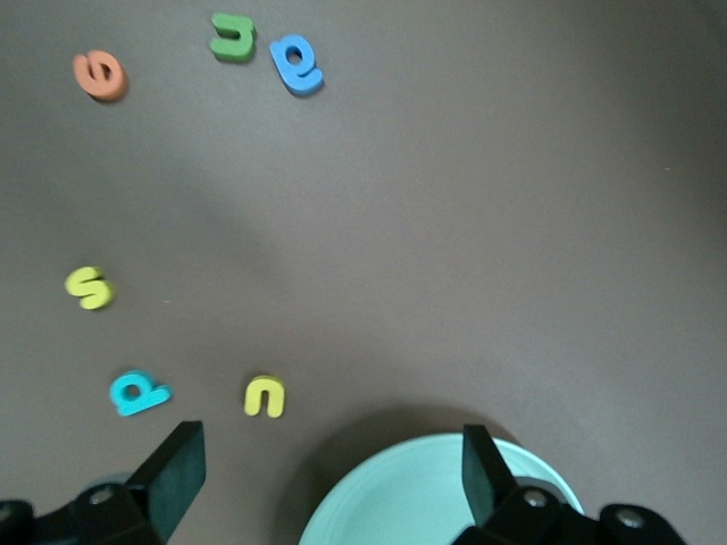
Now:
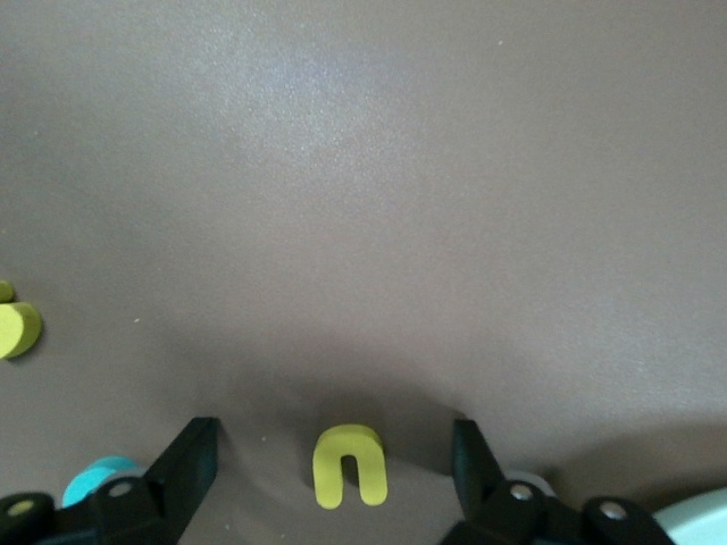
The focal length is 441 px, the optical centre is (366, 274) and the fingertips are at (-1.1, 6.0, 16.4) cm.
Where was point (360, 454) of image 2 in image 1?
[272, 391]
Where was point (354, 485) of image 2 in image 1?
[265, 406]
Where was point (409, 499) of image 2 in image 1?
[293, 417]
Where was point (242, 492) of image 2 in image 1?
[204, 405]
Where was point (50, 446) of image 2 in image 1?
[107, 359]
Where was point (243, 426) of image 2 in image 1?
[212, 369]
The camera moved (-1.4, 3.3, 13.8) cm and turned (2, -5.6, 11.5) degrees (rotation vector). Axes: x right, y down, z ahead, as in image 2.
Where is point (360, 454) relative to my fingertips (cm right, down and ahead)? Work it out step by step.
Match in image 1: (272, 391)
Lens distortion: small
With the camera's turn undone = (272, 391) rotated by (-2, 5.6, -11.5) degrees = (342, 418)
Parallax in y = 418 − 454 = -36 px
Pixels from centre = 418 − 274 = 144 px
Depth = (focal length × move down − pixels from centre × move ahead) ÷ parallax = (441 × 3.3 − 144 × 13.8) ÷ (-36) = (1455.3 − 1987.2) ÷ (-36) = -531.9 ÷ (-36) = 14.8 cm
Right of the camera = (x − centre x) × depth ÷ focal length = (360 − 366) × 14.8 ÷ 441 = -0.2 cm
Down from the camera = (y − centre y) × depth ÷ focal length = (454 − 274) × 14.8 ÷ 441 = 6.0 cm
Offset = (right, down, depth) − fingertips = (-0.2, 6.0, 14.8) − (-1.1, 6.0, 16.4) = (0.9, 0.0, -1.6) cm
Would closing now pinch that exact spot? yes
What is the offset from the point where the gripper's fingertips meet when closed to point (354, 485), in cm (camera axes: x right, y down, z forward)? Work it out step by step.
Match in image 1: (265, 406)
Lens distortion: small
With the camera's turn undone = (265, 406) rotated by (-2, 5.6, -11.5) degrees = (338, 434)
Parallax in y = 434 − 485 = -51 px
Pixels from centre = 434 − 274 = 160 px
Depth = (focal length × move down − pixels from centre × move ahead) ÷ parallax = (441 × 3.3 − 160 × 13.8) ÷ (-51) = (1455.3 − 2208) ÷ (-51) = -752.7 ÷ (-51) = 14.8 cm
Right of the camera = (x − centre x) × depth ÷ focal length = (354 − 366) × 14.8 ÷ 441 = -0.4 cm
Down from the camera = (y − centre y) × depth ÷ focal length = (485 − 274) × 14.8 ÷ 441 = 7.1 cm
Offset = (right, down, depth) − fingertips = (-0.4, 7.1, 14.8) − (-1.1, 6.0, 16.4) = (0.7, 1.1, -1.6) cm
Would closing now pinch that exact spot? yes
